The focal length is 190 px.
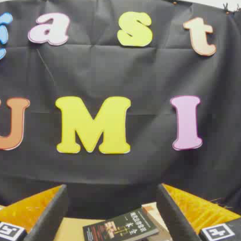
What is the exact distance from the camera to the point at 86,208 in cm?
85.8

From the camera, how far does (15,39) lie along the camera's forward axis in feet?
2.83

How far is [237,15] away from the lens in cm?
91.3

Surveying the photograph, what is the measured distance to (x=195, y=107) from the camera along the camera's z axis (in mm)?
923

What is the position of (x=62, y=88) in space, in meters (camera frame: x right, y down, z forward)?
(-0.289, -0.178, 0.889)

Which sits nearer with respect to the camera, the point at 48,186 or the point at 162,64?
the point at 48,186

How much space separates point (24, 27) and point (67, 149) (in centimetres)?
84.3

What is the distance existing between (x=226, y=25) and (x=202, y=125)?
79.9cm

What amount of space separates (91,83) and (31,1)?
78.7 cm

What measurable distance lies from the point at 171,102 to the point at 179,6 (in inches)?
30.11

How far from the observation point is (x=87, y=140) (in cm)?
88.7

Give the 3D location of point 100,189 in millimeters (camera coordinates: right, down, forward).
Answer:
(-96, 395, 866)

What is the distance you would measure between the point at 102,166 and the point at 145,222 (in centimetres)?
38.5

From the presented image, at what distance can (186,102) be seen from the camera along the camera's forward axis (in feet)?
3.02

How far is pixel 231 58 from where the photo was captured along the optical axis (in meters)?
0.94

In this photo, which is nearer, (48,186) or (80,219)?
(80,219)

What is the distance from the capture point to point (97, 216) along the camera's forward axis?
2.819 feet

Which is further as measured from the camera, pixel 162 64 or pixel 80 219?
pixel 162 64

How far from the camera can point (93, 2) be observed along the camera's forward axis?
0.91 metres

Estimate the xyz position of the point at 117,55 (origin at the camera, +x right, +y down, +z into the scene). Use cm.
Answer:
(-1.5, -38.7, 92.3)

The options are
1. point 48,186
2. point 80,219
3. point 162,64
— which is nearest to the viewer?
point 80,219

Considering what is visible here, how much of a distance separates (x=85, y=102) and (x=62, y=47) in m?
0.37

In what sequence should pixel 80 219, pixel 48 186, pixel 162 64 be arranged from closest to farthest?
pixel 80 219, pixel 48 186, pixel 162 64
